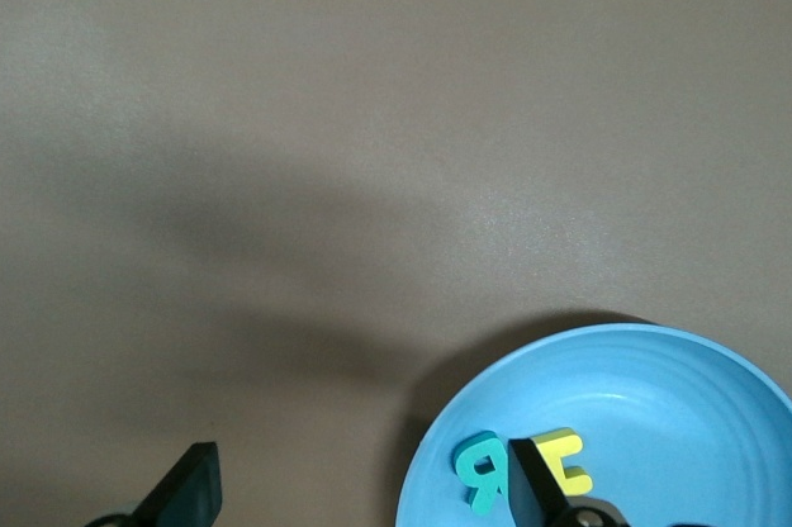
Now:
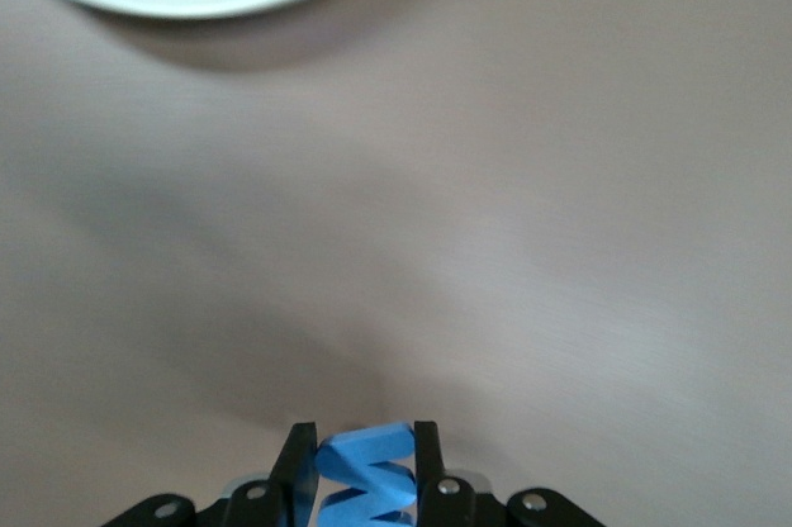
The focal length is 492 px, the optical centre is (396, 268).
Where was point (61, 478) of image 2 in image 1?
out of view
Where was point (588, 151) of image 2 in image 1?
out of view
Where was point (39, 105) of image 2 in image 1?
out of view
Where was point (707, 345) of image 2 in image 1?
[113, 20]
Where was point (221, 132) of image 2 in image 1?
out of view
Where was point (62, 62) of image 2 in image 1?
out of view
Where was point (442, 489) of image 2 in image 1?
on the gripper
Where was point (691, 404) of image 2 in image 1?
[116, 74]
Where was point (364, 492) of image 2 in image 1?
moved
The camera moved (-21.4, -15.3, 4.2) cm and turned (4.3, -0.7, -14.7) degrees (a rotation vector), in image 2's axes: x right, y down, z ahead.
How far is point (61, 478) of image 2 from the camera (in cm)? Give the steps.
Match in image 1: out of view, so can't triangulate
Depth ~ 18.9 cm
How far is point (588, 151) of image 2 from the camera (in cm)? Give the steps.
Match in image 1: out of view, so can't triangulate
Depth ~ 18.6 cm
